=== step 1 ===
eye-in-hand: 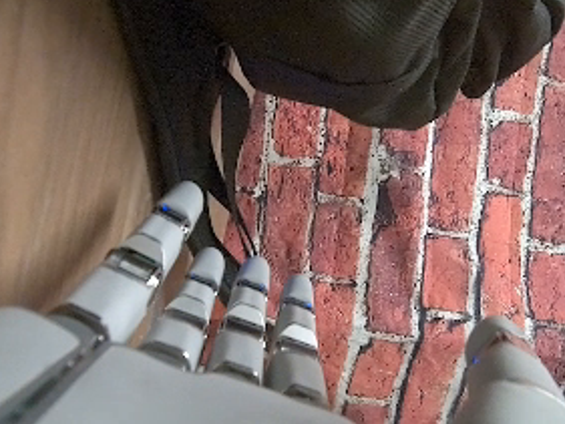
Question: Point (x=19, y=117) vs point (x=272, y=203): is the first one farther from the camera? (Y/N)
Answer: N.

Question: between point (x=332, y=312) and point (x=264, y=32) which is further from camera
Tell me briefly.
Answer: For point (x=332, y=312) versus point (x=264, y=32), the deeper object is point (x=332, y=312).

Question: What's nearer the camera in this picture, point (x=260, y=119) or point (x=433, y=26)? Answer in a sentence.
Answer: Measured from the camera, the closer of point (x=260, y=119) and point (x=433, y=26) is point (x=433, y=26).

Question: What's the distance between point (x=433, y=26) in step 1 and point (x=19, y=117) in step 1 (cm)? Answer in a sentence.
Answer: As the crow flies, point (x=433, y=26) in step 1 to point (x=19, y=117) in step 1 is 13.5 cm.

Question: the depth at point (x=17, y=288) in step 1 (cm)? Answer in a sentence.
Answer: The camera sees point (x=17, y=288) in step 1 at a depth of 14.1 cm.

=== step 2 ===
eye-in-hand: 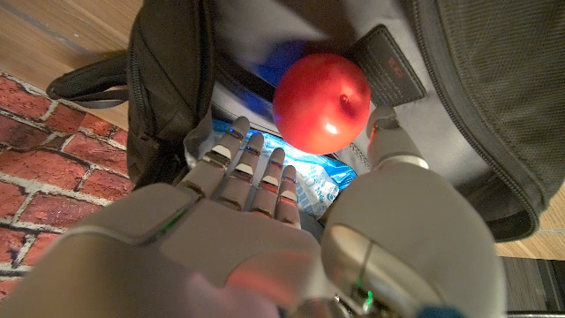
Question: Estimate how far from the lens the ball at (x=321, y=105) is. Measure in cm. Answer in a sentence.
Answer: In camera coordinates, the ball at (x=321, y=105) has a depth of 13.2 cm.

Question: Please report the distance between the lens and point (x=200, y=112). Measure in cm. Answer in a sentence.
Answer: The estimated depth of point (x=200, y=112) from the camera is 14.5 cm.

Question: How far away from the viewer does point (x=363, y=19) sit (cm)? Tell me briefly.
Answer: The range from the camera to point (x=363, y=19) is 12.6 cm.

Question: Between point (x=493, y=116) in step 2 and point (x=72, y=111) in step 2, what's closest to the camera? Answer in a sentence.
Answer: Checking point (x=493, y=116) in step 2 against point (x=72, y=111) in step 2, the one with less depth is point (x=493, y=116) in step 2.

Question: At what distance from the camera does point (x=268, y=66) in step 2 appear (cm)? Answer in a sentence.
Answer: The range from the camera to point (x=268, y=66) in step 2 is 18.0 cm.

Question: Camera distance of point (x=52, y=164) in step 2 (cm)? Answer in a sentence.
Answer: Relative to the camera, point (x=52, y=164) in step 2 sits at a depth of 41.2 cm.

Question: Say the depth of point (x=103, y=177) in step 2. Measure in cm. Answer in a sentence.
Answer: The z-distance from the camera to point (x=103, y=177) in step 2 is 46.6 cm.

